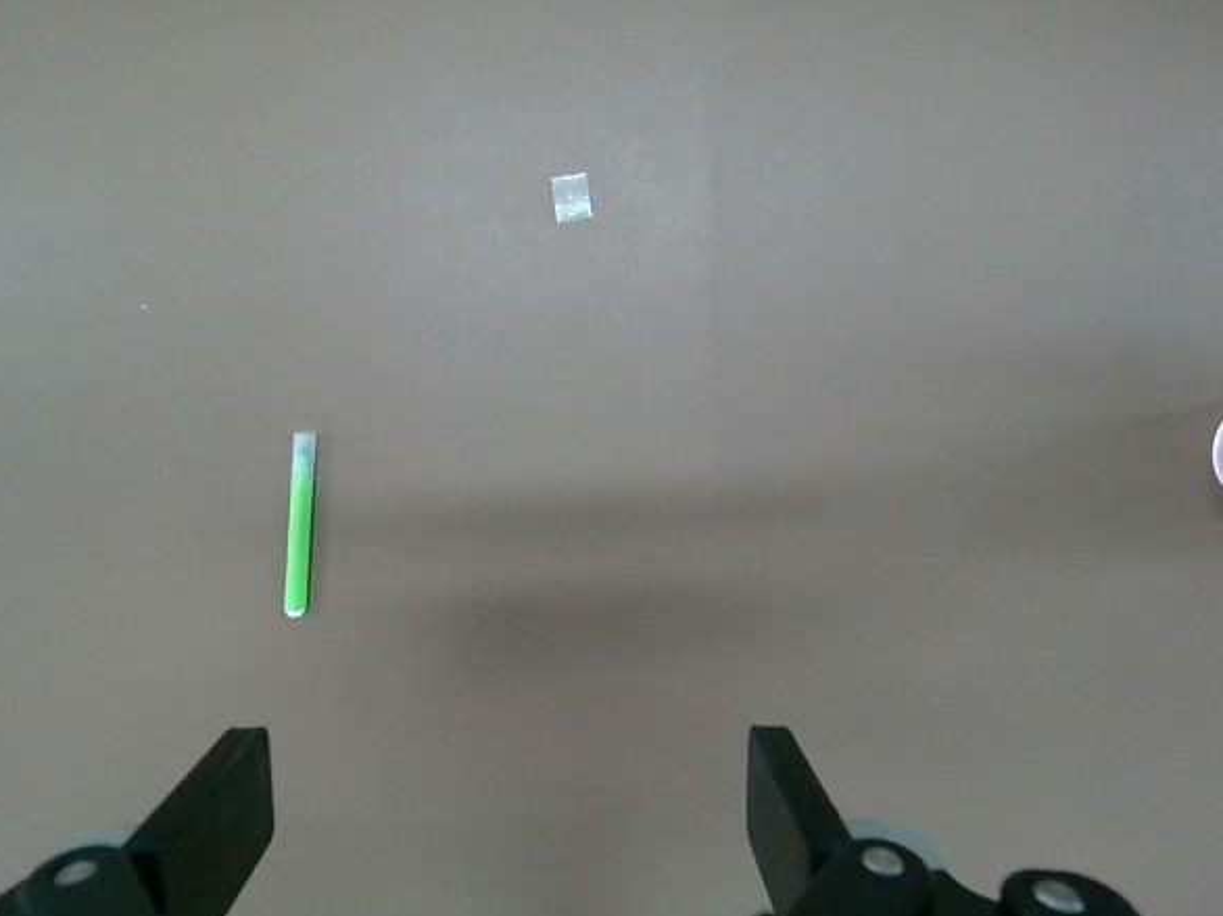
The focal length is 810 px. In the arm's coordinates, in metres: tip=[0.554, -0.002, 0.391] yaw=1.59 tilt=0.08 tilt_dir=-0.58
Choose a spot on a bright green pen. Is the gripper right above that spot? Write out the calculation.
Bright green pen: pixel (307, 441)
Going straight down, the gripper lands at: (574, 438)
Gap right in the image ≈ -0.185 m
Gap up in the image ≈ 0.001 m
Image right, in the arm's axes = (cos(yaw), sin(yaw)) = (cos(1.59), sin(1.59)) = (-0.019, 1.000)
Image up, in the arm's axes = (-sin(yaw), cos(yaw)) = (-1.000, -0.019)
Move = gap right * image right + gap up * image up = -0.185 * (-0.019, 1.000) + 0.001 * (-1.000, -0.019) = (0.003, -0.185) m
Target = tip + move = (0.554, -0.002) + (0.003, -0.185) = (0.557, -0.187) m
Length of the move = sqrt(0.003^2 + (-0.185)^2) = 0.185 m
Lined up (within 0.02 m)? 0.185 >= 0.02, so no
